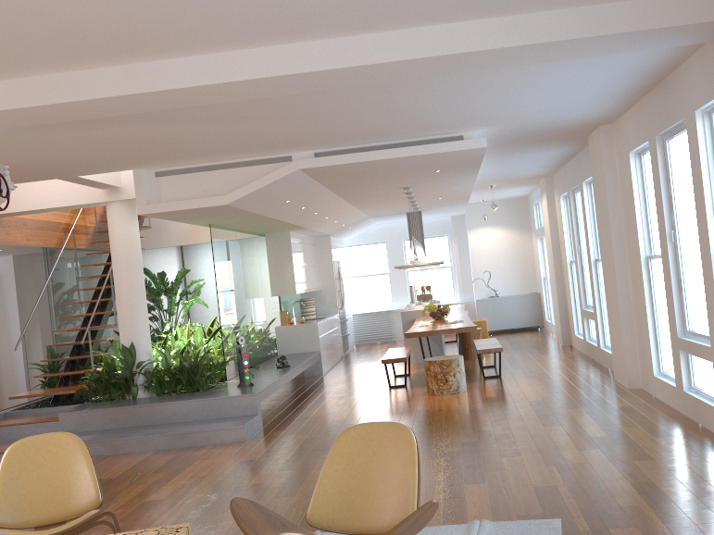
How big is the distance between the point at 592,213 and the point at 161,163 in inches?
214

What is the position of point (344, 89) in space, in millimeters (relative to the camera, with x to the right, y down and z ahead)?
(-80, -1203, 5555)

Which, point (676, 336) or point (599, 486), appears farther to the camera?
point (676, 336)

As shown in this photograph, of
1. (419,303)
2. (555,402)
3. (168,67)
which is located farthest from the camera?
(419,303)

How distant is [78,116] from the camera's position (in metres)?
5.22

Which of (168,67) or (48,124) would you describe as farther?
(48,124)

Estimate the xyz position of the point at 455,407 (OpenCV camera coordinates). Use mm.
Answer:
(1007, 1437, 8373)

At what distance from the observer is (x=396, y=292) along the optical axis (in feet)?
58.1

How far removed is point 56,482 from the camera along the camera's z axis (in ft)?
15.2

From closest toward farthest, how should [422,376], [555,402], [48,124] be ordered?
[48,124] → [555,402] → [422,376]

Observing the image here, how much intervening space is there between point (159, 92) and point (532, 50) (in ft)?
7.13

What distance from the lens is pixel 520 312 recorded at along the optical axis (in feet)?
54.0

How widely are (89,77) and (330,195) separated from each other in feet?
18.8

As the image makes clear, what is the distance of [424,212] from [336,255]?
6.21 feet

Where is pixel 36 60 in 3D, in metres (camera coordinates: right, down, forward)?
(-1.74, -1.13, 4.56)

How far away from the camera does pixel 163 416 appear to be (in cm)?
854

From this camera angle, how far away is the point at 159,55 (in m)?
4.67

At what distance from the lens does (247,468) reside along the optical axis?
6645mm

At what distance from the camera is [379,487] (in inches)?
147

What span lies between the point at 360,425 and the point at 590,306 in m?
7.83

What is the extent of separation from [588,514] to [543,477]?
868 millimetres

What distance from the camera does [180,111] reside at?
5.73 metres

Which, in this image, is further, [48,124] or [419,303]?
[419,303]
